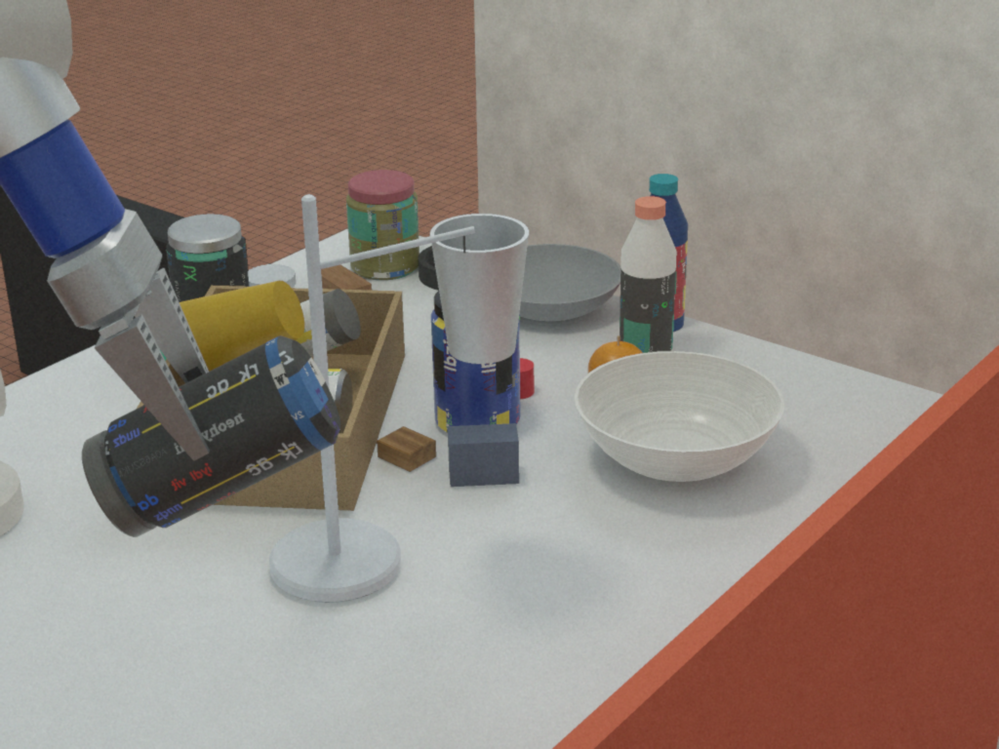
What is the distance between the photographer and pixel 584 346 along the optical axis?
170.9 cm

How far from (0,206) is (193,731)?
2.21m

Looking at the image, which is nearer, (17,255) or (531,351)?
(531,351)

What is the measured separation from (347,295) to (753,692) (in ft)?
2.12

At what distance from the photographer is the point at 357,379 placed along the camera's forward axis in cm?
164.4

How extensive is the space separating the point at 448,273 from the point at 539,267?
0.59 m

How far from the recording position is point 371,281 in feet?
6.11

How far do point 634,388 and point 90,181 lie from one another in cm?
78.1

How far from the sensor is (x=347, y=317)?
1.59 metres

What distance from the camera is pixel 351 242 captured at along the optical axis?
185.9cm

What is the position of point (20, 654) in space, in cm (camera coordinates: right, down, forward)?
(-37.1, 21.8, 125.6)

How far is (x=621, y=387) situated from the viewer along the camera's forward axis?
154.8 cm

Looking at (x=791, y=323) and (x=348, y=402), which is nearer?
(x=348, y=402)

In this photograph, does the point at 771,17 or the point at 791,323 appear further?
the point at 791,323

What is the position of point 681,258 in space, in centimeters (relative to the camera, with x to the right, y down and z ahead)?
(19.1, -12.1, 170.1)

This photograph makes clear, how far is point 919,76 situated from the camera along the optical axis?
68.86 inches

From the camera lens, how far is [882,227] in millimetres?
1848
